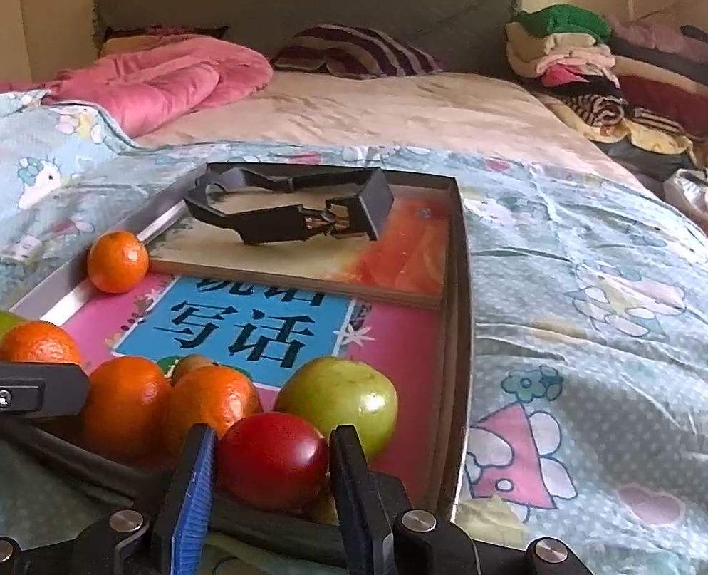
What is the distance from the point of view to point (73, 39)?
1984mm

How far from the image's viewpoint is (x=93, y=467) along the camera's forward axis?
0.119 metres

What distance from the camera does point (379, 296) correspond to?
247 mm

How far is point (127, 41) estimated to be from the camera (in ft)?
5.884

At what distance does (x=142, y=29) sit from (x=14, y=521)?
2437 millimetres

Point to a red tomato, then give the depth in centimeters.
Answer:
[275,459], 10.8 centimeters

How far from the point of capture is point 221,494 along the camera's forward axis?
115mm

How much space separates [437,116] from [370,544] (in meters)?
0.813

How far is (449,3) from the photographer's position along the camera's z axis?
167.3 centimetres

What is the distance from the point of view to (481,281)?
0.905ft

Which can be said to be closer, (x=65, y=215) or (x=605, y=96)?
(x=65, y=215)

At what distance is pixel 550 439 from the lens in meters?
0.172

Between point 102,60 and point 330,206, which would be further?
point 102,60

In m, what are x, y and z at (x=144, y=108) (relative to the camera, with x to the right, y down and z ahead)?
(-0.353, -0.325, 0.667)

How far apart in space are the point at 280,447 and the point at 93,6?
2.881 meters

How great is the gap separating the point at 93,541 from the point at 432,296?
0.207m

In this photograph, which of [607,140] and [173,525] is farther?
[607,140]

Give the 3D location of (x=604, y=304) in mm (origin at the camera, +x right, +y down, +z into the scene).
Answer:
(163, 7, 251)
